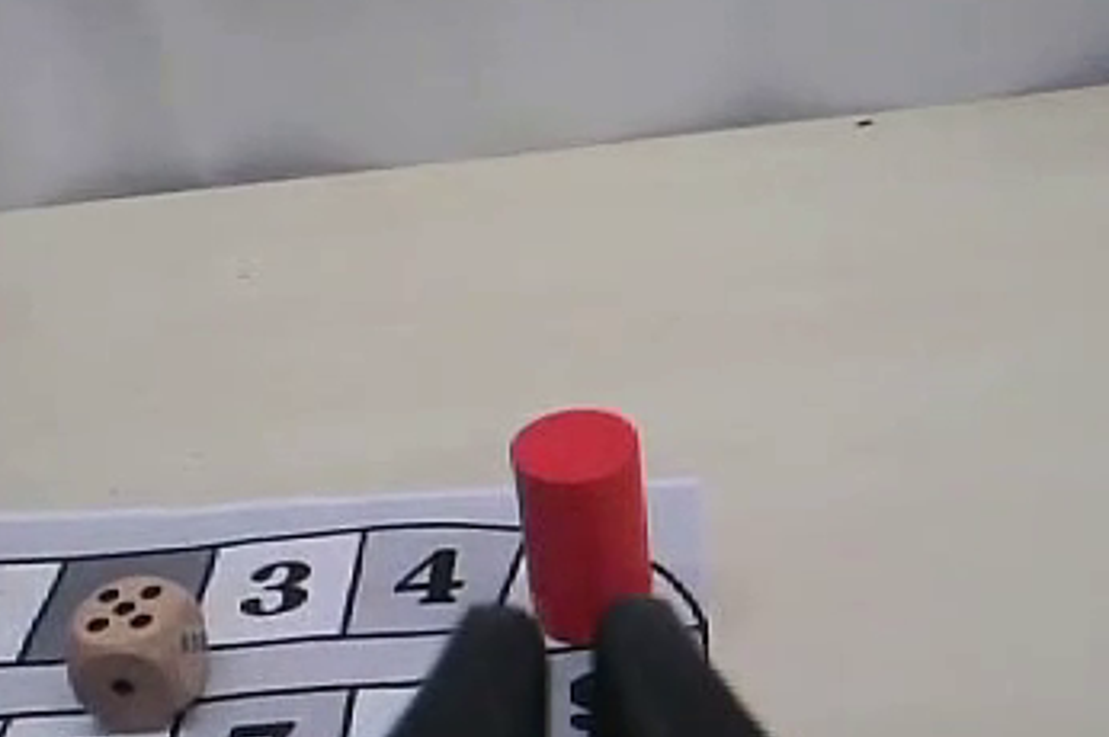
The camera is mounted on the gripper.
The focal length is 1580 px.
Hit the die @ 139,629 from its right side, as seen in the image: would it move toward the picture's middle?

no

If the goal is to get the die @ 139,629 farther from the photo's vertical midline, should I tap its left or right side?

right

